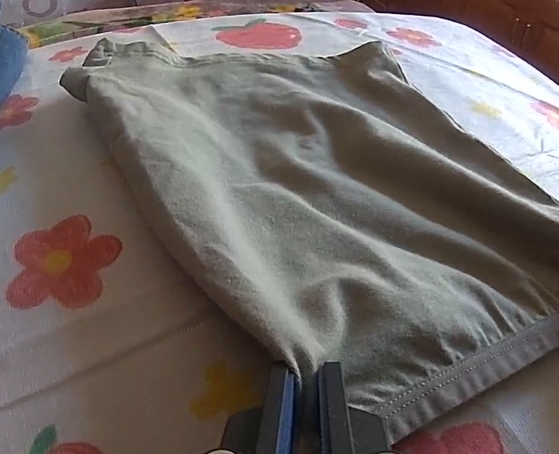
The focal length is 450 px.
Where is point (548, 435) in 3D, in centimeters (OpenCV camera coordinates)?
(10.3, 7.8, 13.6)

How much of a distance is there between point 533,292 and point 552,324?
16 mm

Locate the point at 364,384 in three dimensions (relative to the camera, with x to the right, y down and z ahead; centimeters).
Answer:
(2.7, 5.0, 13.4)

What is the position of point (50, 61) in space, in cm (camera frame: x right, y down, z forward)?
(-20.9, -15.4, 35.3)

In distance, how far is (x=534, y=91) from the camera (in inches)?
14.55

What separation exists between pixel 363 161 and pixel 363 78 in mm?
96

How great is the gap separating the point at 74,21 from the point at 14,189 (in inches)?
50.10

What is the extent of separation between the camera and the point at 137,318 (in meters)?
0.167

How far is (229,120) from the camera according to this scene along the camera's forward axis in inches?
9.81

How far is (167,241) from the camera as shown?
0.582ft

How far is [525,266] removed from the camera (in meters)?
0.175

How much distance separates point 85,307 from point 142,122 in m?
0.106

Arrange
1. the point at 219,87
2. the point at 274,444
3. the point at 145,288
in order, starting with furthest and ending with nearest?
1. the point at 219,87
2. the point at 145,288
3. the point at 274,444

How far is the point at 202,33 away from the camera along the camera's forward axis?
394 millimetres

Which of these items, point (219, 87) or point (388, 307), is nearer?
point (388, 307)

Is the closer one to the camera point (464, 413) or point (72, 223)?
point (464, 413)

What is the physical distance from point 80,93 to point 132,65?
0.050m

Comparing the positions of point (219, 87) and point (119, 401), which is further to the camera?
point (219, 87)

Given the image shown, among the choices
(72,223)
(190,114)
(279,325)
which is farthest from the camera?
(190,114)

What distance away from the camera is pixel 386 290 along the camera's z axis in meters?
0.161

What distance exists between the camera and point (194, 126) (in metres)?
0.236

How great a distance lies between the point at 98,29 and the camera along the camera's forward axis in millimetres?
1147

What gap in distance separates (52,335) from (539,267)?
0.677ft
